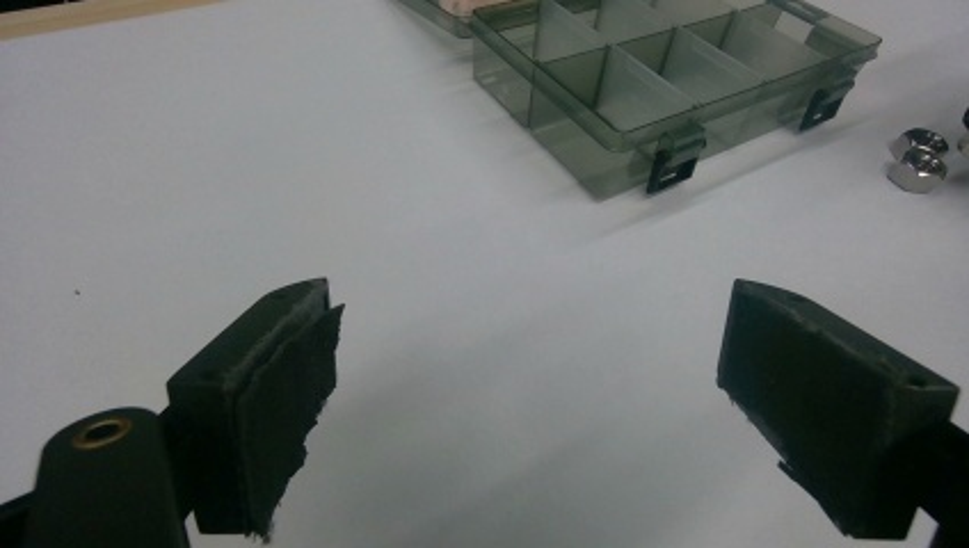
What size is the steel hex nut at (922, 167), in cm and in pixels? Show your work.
Physical span ≈ 2.4 cm
Opposite edges: (902, 188), (934, 156)
Span in pixels = √((934 − 902)² + (188 − 156)²) = 45 px
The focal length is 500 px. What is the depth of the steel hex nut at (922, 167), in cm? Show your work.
Distance = focal length × physical span ÷ span in pixels = 500 × 2.4 ÷ 45 = 26.7 cm
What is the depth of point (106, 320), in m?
0.20
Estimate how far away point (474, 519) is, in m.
0.16
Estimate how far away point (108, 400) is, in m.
0.18
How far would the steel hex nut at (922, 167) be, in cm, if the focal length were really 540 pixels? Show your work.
Distance = focal length × physical span ÷ span in pixels = 540 × 2.4 ÷ 45 = 28.8 cm
